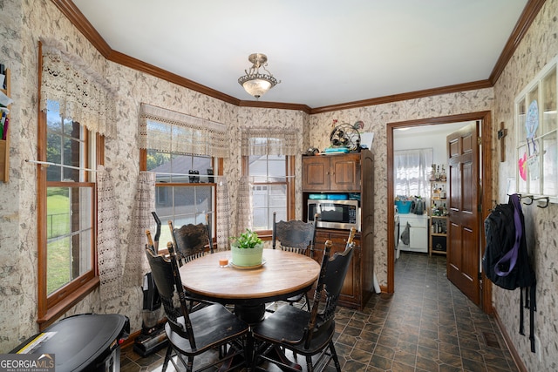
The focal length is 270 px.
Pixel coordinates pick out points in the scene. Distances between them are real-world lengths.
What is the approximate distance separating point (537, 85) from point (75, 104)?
3111 mm

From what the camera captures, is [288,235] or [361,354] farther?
[288,235]

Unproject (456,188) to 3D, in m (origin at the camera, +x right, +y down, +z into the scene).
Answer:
(2.49, 0.04, 3.74)

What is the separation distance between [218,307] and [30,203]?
1.43 m

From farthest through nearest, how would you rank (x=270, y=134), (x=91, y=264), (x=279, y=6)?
(x=270, y=134), (x=91, y=264), (x=279, y=6)

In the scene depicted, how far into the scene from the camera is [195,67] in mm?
2721

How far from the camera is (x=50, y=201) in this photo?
1811 mm

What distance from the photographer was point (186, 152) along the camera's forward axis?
121 inches

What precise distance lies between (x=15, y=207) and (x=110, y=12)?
1419 mm

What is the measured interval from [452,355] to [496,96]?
270 centimetres

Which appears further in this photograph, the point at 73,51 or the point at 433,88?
the point at 433,88

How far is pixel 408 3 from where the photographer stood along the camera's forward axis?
1.76m

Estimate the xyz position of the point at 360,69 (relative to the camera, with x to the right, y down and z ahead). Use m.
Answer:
(0.84, -1.21, 2.76)

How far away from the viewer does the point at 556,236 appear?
5.07 ft

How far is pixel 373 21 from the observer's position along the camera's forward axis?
1948 mm

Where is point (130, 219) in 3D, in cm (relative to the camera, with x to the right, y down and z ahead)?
(-143, 33, 256)

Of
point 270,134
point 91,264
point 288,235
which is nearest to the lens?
point 91,264

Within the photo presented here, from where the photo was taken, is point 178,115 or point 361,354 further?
point 178,115

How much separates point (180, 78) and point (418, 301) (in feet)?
12.7

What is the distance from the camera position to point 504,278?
6.12 feet

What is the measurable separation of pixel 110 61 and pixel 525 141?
3479mm

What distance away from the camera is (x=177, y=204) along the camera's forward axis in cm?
307

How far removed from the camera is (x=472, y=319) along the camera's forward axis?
2906mm
